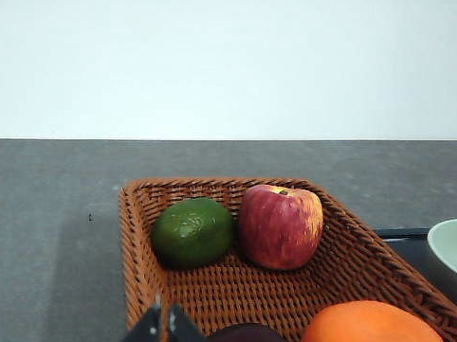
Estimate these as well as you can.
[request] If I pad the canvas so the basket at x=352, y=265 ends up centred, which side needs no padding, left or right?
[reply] left
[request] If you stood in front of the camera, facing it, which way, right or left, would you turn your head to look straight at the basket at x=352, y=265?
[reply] left
